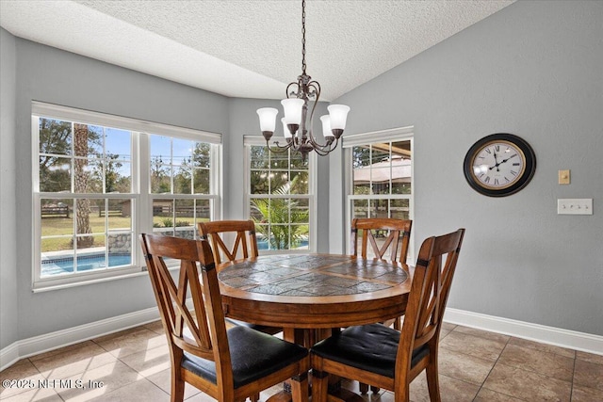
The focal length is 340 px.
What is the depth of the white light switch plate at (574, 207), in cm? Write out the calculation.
Edges: (556, 206), (593, 206)
True span ≈ 29.5 cm
Apparent span = 593 - 556 = 37 px
Distance from the camera = focal length × true span / apparent span = 340 × 29.5 / 37 = 271.1 cm
